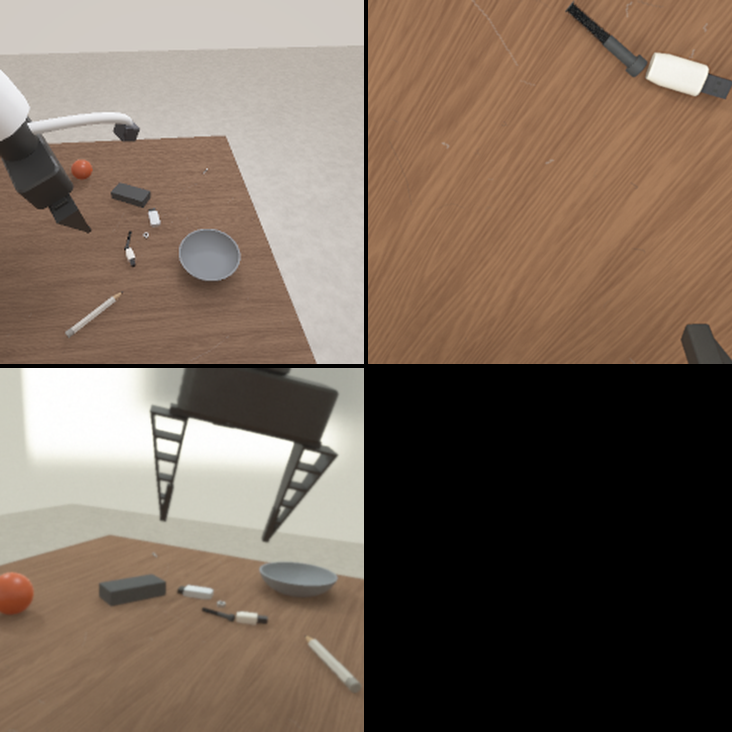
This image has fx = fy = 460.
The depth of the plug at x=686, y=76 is 20.2 cm.
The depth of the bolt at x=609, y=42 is 20.3 cm.
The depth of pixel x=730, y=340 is 26.7 cm.
